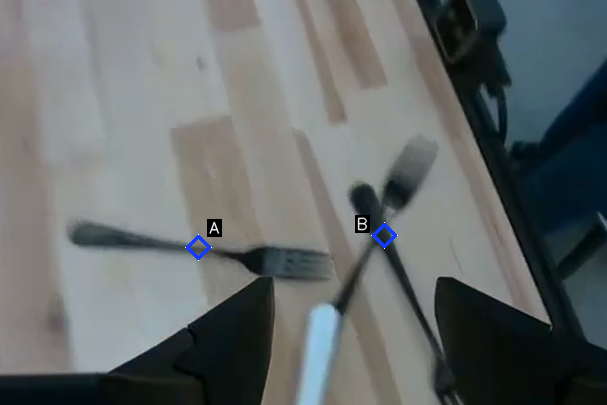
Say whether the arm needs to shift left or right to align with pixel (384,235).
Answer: Right!
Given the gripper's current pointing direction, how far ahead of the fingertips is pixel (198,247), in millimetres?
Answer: I'd say 157 mm.
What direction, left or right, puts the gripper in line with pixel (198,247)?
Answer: That's left.
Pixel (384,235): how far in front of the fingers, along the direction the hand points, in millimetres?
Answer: Still 176 mm.
